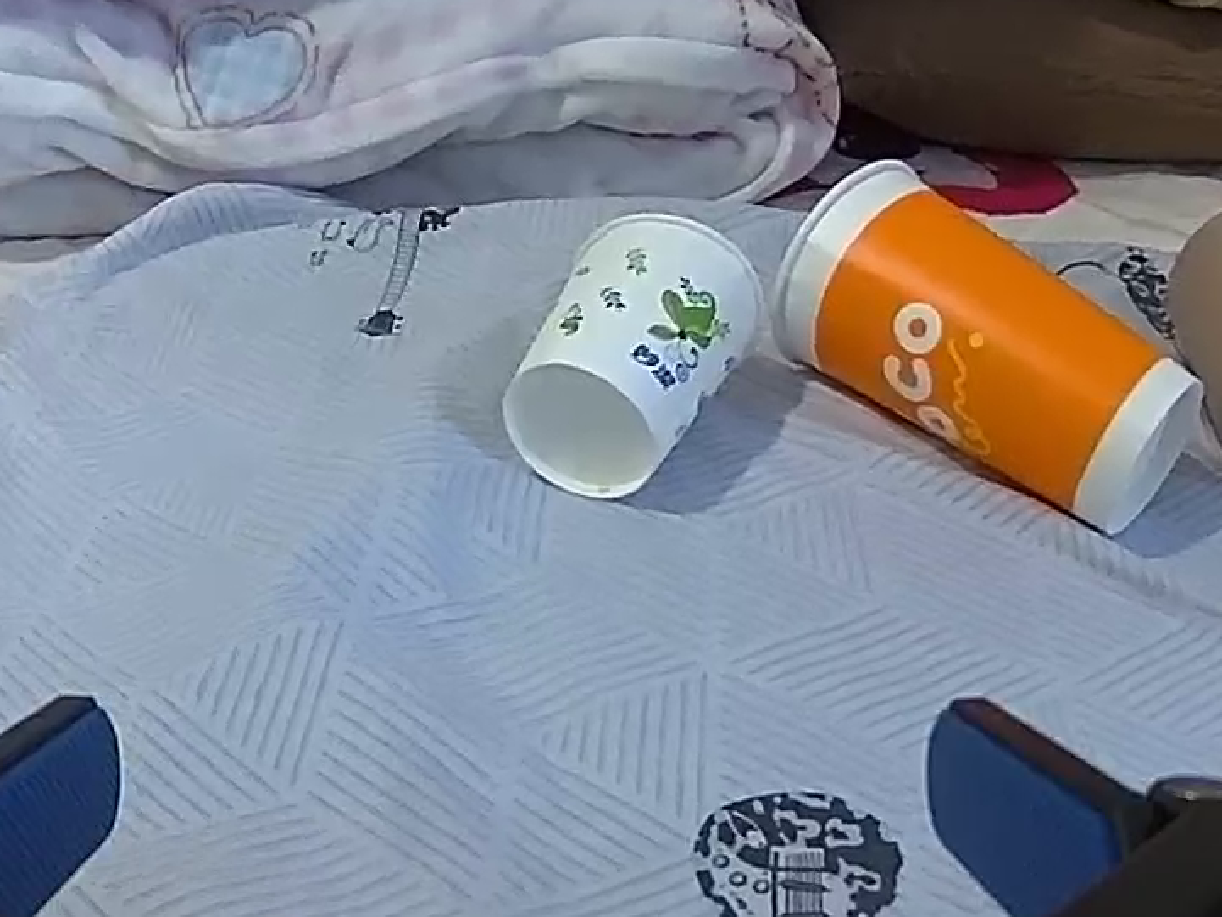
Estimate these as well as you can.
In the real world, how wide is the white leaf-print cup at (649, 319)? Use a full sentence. A gripper closing on the white leaf-print cup at (649, 319) needs an opening of about 0.06 metres.
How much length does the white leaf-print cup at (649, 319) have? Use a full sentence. At its longest, the white leaf-print cup at (649, 319) measures roughly 0.10 metres.
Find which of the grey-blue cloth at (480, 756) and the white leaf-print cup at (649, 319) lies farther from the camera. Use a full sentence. Depth comparison of the grey-blue cloth at (480, 756) and the white leaf-print cup at (649, 319): the farther is the white leaf-print cup.
